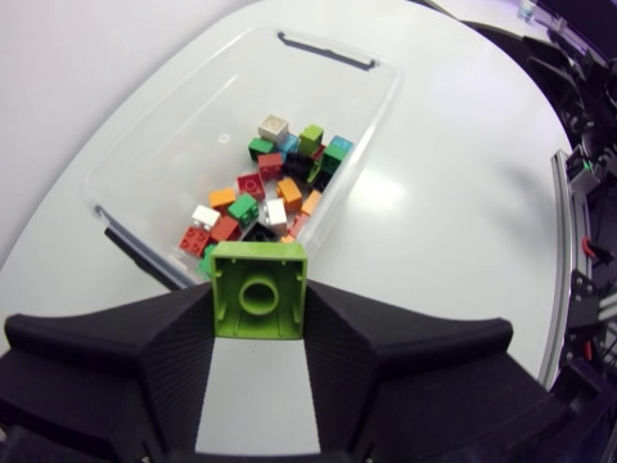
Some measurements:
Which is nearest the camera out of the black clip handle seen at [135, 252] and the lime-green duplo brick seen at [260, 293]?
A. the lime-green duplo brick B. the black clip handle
A
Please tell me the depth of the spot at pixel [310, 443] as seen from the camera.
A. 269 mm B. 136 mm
A
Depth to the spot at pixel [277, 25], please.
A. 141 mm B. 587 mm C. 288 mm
B
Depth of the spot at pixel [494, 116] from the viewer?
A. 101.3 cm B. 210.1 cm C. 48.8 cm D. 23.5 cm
C
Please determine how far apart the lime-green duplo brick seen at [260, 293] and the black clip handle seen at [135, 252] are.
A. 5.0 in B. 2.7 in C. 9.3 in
A
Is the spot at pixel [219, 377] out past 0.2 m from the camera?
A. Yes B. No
A
